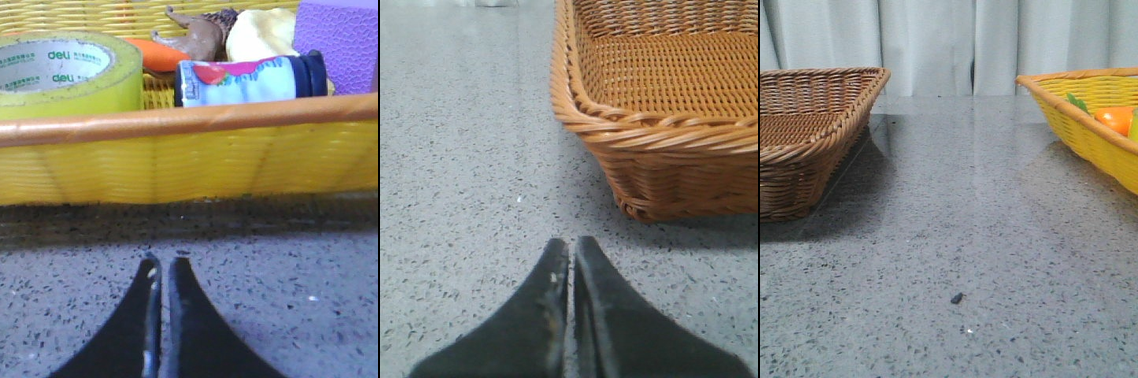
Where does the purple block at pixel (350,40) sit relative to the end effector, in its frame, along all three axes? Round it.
0.12 meters to the right, 0.07 meters up and 0.16 meters forward, relative to the hand.
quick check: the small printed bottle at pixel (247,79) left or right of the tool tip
Pretty sure it's right.
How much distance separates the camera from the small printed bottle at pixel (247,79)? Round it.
Its depth is about 0.21 meters.
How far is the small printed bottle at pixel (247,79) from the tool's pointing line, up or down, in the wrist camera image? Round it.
Go 0.05 meters up.
